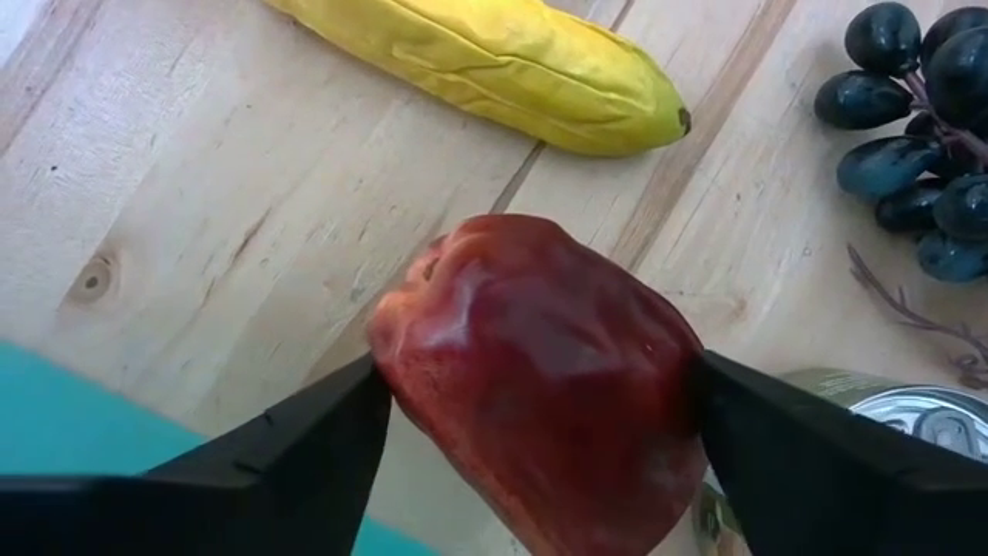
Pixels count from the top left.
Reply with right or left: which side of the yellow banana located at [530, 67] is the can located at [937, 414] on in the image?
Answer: right
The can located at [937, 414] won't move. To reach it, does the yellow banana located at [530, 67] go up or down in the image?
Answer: down
